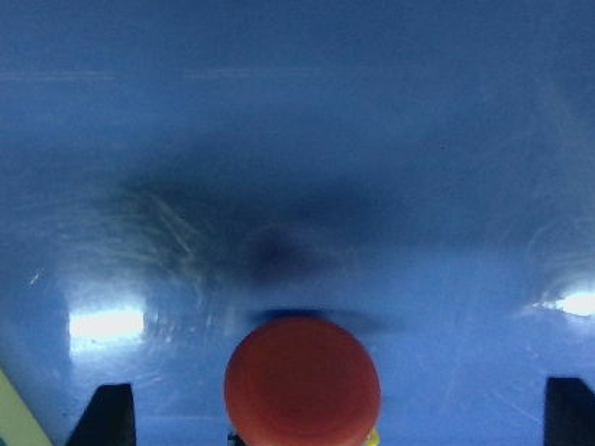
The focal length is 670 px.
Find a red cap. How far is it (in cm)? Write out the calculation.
Pixel: (301, 388)
Endpoints: (225, 392), (380, 392)
Apparent size = 380 - 225 = 155 px
Physical size ~ 3.8 cm
Depth = focal length * physical size / apparent size = 670 * 3.8 / 155 = 16.4 cm
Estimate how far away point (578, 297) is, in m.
0.182
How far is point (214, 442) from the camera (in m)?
0.225
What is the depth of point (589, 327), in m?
0.190
